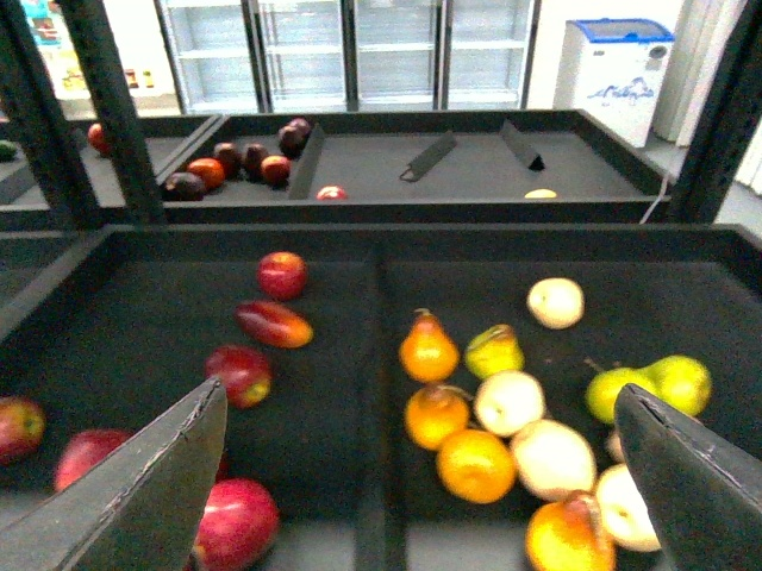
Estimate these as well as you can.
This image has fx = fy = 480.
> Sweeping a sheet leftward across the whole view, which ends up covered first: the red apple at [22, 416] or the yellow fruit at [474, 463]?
the yellow fruit
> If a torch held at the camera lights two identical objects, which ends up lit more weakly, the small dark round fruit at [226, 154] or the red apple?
the small dark round fruit
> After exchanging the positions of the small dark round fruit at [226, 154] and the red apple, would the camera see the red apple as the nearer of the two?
no
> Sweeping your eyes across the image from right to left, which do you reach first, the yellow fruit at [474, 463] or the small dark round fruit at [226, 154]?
the yellow fruit
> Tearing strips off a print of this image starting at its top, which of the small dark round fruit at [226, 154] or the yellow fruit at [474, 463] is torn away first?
the small dark round fruit
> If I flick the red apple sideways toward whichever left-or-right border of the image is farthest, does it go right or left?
right
